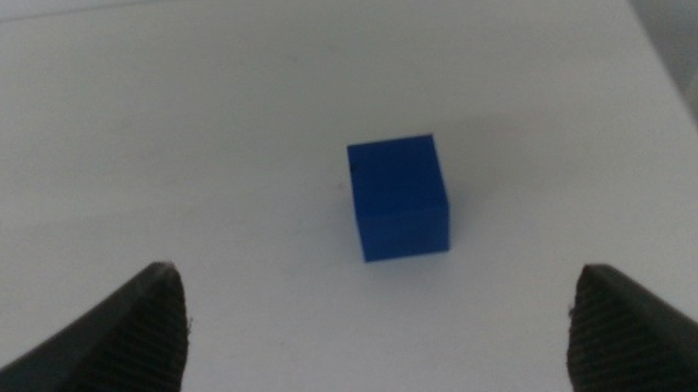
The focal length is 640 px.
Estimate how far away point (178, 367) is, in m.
0.116
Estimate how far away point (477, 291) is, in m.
0.356
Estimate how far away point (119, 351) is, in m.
0.090
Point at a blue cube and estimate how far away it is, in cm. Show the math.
Location: (397, 196)
Edge pixels: (392, 139), (408, 256)
Size in the image = sqrt((408 - 392)**2 + (256 - 139)**2) = 118 px
Real size ~ 6.8 cm
Depth = focal length * real size / size in the image = 640 * 6.8 / 118 = 36.9 cm
